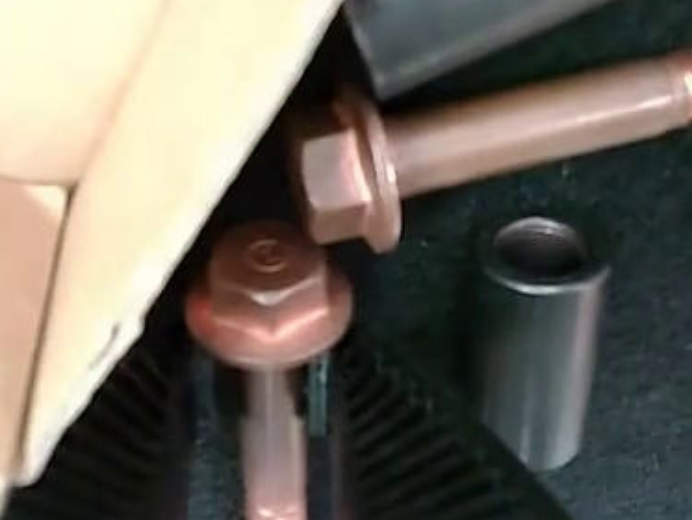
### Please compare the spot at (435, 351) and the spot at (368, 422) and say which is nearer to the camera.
the spot at (368, 422)

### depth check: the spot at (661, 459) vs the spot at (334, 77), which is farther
the spot at (661, 459)

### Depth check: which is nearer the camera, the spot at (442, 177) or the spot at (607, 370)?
the spot at (442, 177)

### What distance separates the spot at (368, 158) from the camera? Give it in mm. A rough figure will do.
approximately 91 mm

